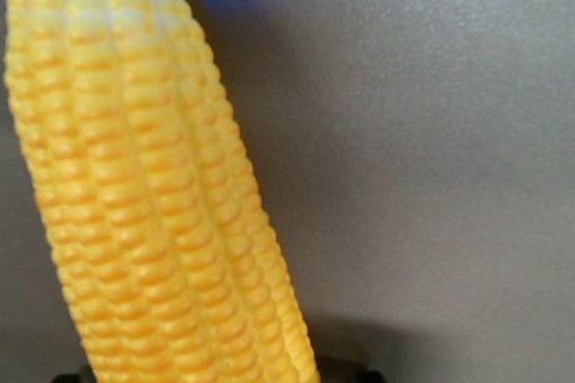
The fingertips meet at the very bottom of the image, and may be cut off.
**Question:** How long is a straight line from the fingertips to the corn at (167,254), in centimetres? Just the number.
**Answer:** 8.5

